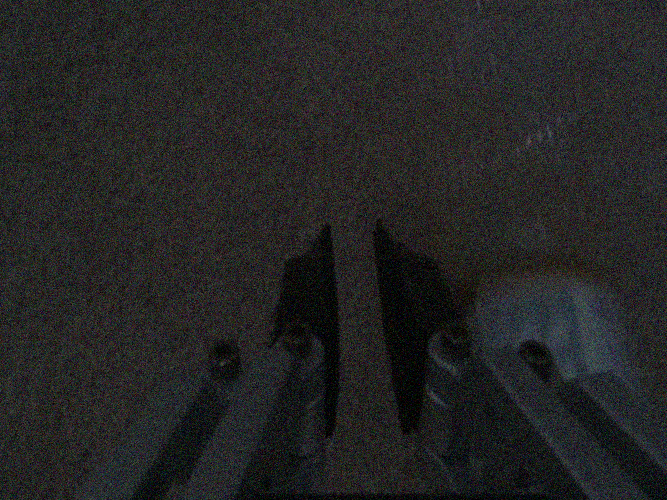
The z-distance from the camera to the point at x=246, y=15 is 198 millimeters.
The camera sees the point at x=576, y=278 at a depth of 172 millimeters.
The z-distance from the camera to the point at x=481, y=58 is 208 millimeters.
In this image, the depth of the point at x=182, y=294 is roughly 155 millimeters.
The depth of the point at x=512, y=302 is 165 millimeters.
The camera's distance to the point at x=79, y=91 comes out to 175 millimeters.
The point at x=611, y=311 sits 174 millimeters from the camera.
